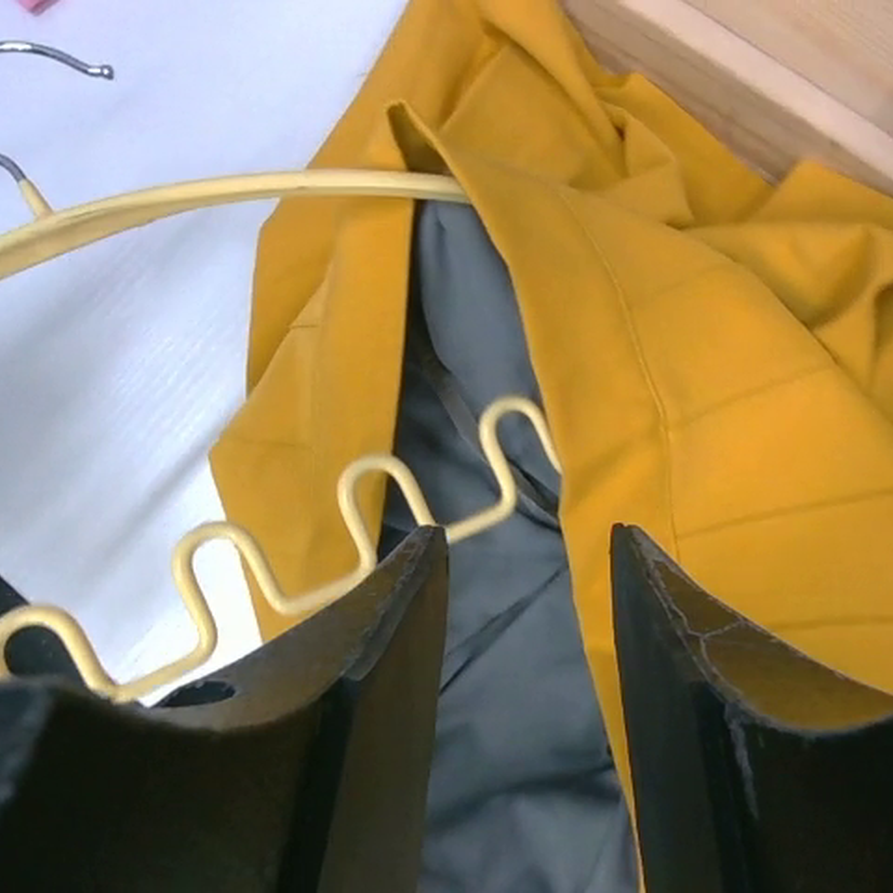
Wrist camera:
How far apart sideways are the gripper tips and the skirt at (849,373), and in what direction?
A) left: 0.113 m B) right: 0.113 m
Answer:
B
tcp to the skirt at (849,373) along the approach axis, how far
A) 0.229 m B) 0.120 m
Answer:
B
